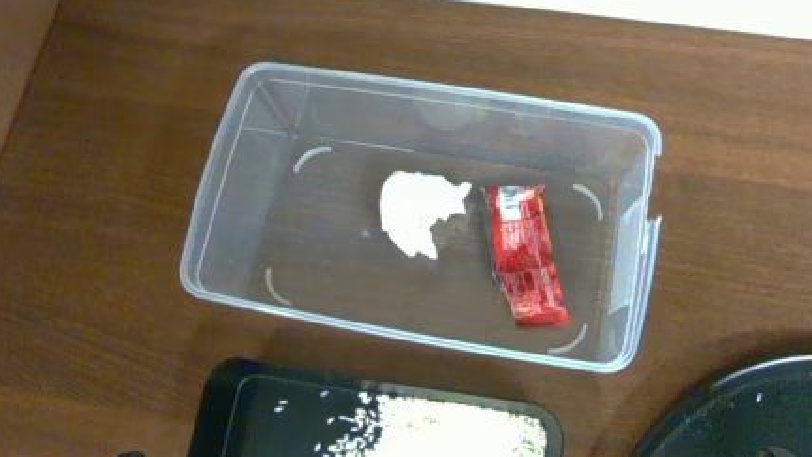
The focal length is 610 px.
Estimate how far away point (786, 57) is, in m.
0.552
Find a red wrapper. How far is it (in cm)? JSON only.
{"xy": [523, 264], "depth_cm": 49.9}
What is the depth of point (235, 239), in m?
0.487
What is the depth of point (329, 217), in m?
0.532
